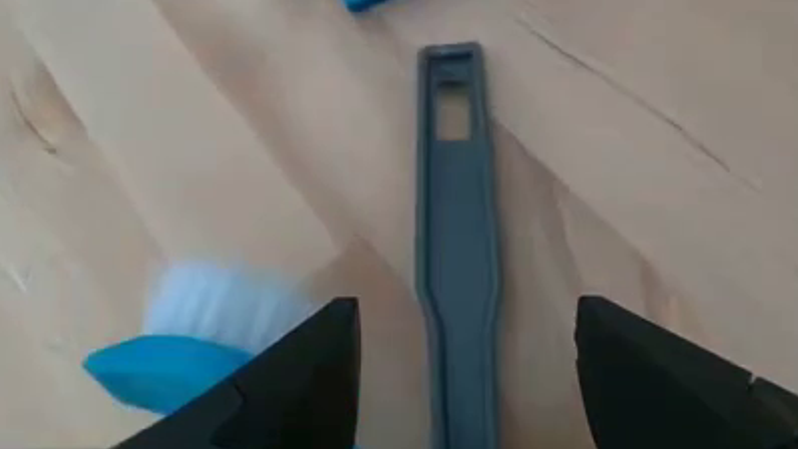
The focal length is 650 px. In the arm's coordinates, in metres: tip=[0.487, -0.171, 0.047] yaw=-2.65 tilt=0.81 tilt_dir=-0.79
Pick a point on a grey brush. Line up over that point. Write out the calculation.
Grey brush: at (456, 293)
Where the gripper would land: (513, 378)
Error right in the image ~ -0.012 m
Error up in the image ~ 0.020 m
Image right, in the arm's axes = (cos(yaw), sin(yaw)) = (cos(-2.65), sin(-2.65)) = (-0.882, -0.472)
Image up, in the arm's axes = (-sin(yaw), cos(yaw)) = (0.472, -0.882)
Move = error right * image right + error up * image up = -0.012 * (-0.882, -0.472) + 0.020 * (0.472, -0.882) = (0.020, -0.012) m
Goal = tip + move = (0.487, -0.171) + (0.020, -0.012) = (0.507, -0.183) m
Length of the move = sqrt(0.020**2 + (-0.012)**2) = 0.023 m
Lined up to begin with (within 0.02 m)? 0.023 >= 0.02, so no
